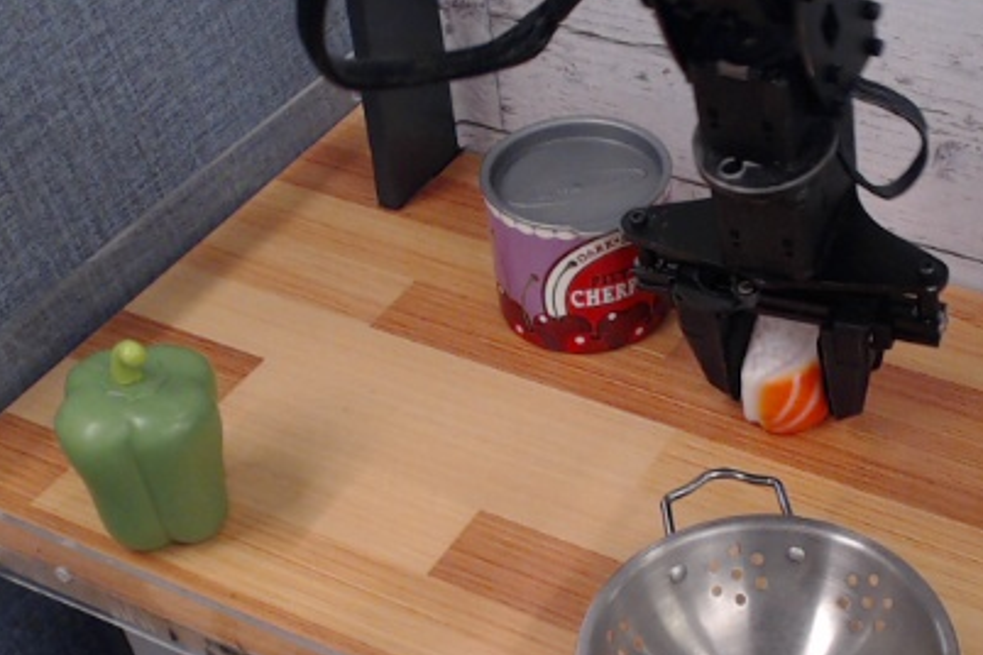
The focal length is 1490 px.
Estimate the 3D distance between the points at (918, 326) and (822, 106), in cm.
8.6
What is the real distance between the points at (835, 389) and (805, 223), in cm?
7.1
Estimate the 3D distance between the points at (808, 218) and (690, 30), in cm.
6.2
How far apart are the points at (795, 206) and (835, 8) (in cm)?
6.0
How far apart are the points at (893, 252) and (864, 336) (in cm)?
2.6
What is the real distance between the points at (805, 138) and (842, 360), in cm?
8.2
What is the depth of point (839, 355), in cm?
45.6
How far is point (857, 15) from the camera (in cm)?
38.4
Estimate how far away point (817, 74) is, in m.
0.37
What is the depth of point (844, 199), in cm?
45.3
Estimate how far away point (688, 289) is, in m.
0.46
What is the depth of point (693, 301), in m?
0.46
